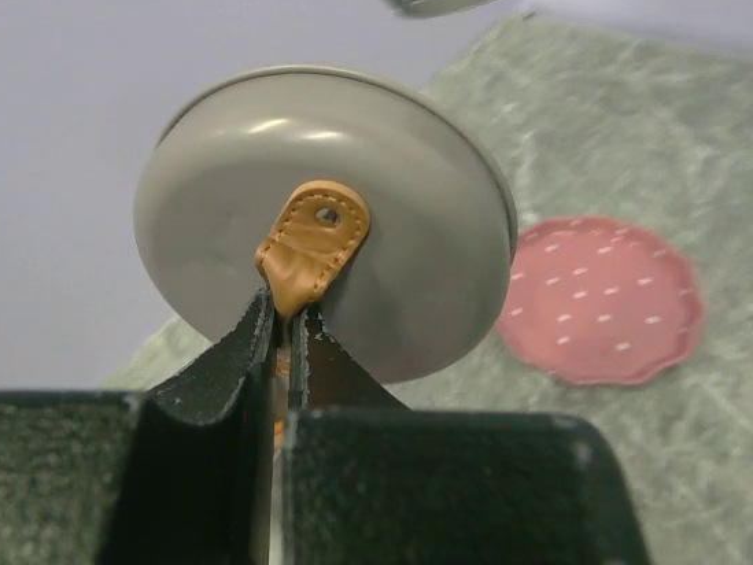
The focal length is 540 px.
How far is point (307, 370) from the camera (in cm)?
8.9
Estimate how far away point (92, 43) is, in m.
0.489
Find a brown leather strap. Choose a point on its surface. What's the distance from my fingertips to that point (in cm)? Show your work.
Where the fingertips would meet: at (290, 303), depth ≈ 14.9 cm
Brown leather strap: at (321, 225), depth ≈ 12.5 cm
Forward = object depth − fingertip depth = 12.5 − 14.9 = -2.4 cm
Right of the fingertips ≈ 0.8 cm
Down from the fingertips ≈ -2.1 cm
Total distance = √(forward² + right² + down²) = √((-2.4)² + 0.8² + (-2.1)²) = 3.3 cm
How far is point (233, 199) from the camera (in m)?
0.132
